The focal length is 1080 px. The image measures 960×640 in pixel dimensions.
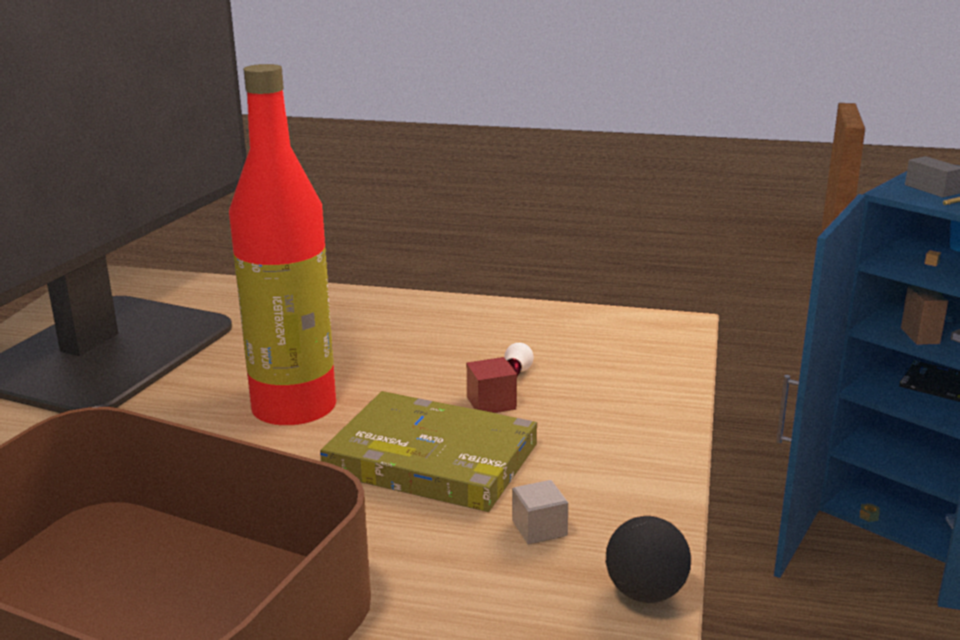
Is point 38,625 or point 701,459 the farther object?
point 701,459

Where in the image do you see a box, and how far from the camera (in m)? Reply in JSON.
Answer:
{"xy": [433, 449], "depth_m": 0.856}

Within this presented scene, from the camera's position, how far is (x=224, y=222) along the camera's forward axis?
4.203 metres

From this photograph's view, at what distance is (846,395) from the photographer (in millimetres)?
2281

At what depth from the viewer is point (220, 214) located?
14.072 feet

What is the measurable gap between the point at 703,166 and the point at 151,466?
4.284 meters

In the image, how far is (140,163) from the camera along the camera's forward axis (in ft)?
3.481

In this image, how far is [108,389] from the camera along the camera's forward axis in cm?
97.9

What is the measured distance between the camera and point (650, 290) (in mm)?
3559

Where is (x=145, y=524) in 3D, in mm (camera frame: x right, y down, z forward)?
(-248, 152, 801)

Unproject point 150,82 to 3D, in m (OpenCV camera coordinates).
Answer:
(-0.322, -0.232, 1.056)

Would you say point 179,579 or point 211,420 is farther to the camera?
point 211,420

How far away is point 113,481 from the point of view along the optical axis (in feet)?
2.690

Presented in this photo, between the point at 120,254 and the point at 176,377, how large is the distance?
10.059 feet

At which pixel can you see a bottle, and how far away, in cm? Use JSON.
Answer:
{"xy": [280, 267], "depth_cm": 87.5}

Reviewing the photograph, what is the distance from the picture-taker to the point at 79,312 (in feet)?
3.380

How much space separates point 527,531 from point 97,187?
0.535 meters

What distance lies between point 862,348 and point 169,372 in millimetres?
1704

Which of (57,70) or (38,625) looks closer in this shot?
(38,625)
